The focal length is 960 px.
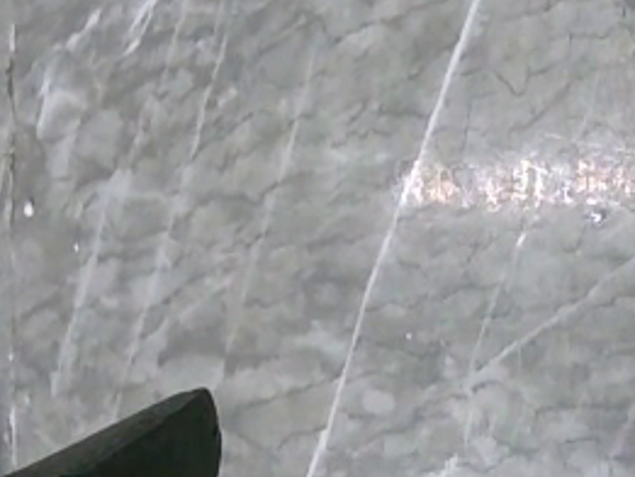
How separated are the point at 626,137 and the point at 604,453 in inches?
2.68

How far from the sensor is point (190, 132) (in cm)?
28.5

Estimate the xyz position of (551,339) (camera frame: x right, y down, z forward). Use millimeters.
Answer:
(51, 22, 206)

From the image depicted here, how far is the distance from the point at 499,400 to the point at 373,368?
0.04m

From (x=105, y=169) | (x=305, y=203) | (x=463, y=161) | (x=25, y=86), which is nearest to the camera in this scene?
(x=463, y=161)

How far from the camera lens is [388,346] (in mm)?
236

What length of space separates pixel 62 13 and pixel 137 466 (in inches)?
9.02

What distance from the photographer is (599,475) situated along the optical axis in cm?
19.7

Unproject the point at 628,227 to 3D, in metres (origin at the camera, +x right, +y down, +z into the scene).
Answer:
(0.065, -0.003, 0.195)

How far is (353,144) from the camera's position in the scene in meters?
0.24

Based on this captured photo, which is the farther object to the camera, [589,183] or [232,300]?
[232,300]

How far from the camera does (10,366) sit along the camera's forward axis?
0.34 metres

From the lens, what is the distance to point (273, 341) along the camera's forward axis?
262 millimetres

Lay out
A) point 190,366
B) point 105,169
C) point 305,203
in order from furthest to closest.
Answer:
point 105,169
point 190,366
point 305,203

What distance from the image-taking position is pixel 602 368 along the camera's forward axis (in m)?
0.20

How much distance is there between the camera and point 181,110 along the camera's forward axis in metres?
0.29

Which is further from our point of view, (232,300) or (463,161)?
(232,300)

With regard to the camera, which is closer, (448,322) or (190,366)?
(448,322)

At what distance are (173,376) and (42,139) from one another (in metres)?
0.09

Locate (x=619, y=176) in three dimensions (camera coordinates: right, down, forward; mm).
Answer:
(64, -13, 197)

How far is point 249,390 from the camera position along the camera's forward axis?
26.8 cm

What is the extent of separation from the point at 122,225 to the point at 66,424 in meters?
0.07

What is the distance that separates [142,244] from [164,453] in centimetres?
16.8
